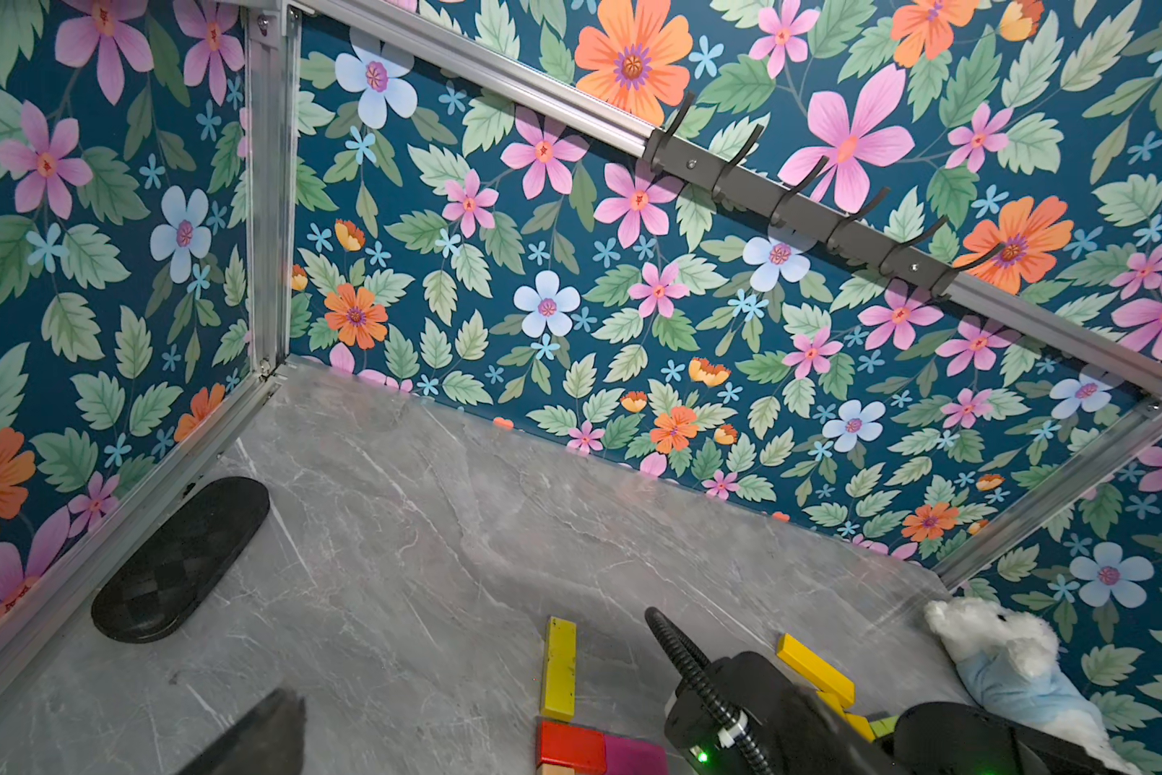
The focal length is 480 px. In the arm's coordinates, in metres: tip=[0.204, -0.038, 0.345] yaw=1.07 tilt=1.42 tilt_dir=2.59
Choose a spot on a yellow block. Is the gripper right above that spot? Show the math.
Yellow block: pixel (560, 651)
Spot straight below the gripper: below the picture
Gap right in the picture ≈ 0.129 m
Gap up in the picture ≈ 0.223 m
Picture right, in the arm's axes = (cos(yaw), sin(yaw)) = (cos(1.07), sin(1.07)) = (0.480, 0.877)
Picture up, in the arm's axes = (-sin(yaw), cos(yaw)) = (-0.877, 0.480)
Move = gap right · picture right + gap up · picture up = 0.129 · (0.480, 0.877) + 0.223 · (-0.877, 0.480) = (-0.134, 0.220) m
New position = tip + move = (0.204, -0.038) + (-0.134, 0.220) = (0.070, 0.182) m
Distance to move = √((-0.134)² + 0.220²) = 0.258 m
Lined up (within 0.02 m)? 0.258 ≥ 0.02, so no
